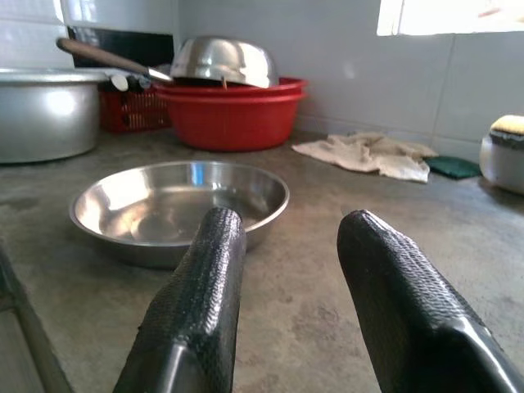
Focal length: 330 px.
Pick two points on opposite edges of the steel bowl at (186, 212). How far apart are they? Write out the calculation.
True span ≈ 16.5 cm
Endpoints: (85, 231), (289, 193)
Span in the image = √((289 − 85)² + (231 − 193)²) = 208 px
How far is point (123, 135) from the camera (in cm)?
66.1
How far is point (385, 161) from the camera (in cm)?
50.5
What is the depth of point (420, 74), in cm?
55.1
